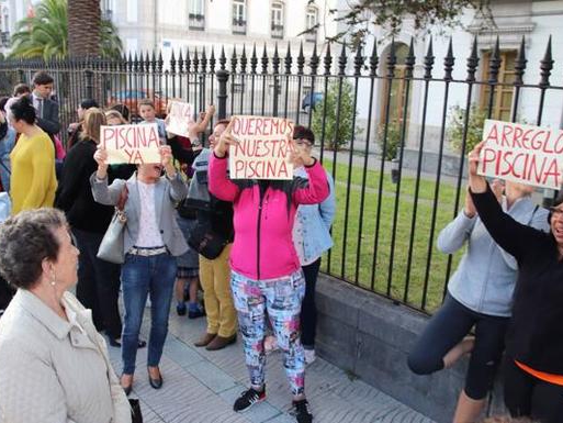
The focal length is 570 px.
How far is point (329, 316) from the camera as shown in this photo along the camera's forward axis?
14.9ft

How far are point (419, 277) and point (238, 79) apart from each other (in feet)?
9.82

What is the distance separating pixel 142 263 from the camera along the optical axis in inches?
158

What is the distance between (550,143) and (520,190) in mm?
442

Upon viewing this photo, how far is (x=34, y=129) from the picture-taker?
16.0 ft

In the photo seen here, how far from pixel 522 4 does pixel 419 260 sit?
1057 centimetres

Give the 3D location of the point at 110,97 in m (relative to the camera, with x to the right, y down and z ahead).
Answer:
(-2.45, -1.63, 8.11)

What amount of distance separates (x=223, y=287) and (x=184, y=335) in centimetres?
72

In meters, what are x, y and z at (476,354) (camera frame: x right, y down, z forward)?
(1.12, 0.82, 3.28)

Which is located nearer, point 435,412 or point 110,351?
point 435,412

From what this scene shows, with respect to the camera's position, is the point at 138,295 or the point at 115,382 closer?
the point at 115,382

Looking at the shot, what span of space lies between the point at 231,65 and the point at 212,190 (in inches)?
81.8

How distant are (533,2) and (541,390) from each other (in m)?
13.6

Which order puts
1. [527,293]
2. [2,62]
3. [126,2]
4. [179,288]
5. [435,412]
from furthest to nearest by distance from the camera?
[126,2] → [2,62] → [179,288] → [435,412] → [527,293]

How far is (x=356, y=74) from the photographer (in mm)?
4229

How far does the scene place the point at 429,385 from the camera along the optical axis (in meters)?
3.88

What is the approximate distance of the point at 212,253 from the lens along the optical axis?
4600 mm

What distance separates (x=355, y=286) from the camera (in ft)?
15.2

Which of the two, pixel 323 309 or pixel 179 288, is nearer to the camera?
pixel 323 309

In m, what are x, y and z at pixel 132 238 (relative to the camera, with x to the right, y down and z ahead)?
(-1.05, 0.19, 4.00)

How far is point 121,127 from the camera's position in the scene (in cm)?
381

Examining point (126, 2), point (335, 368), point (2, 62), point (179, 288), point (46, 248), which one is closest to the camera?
point (46, 248)

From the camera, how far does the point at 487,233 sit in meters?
3.16
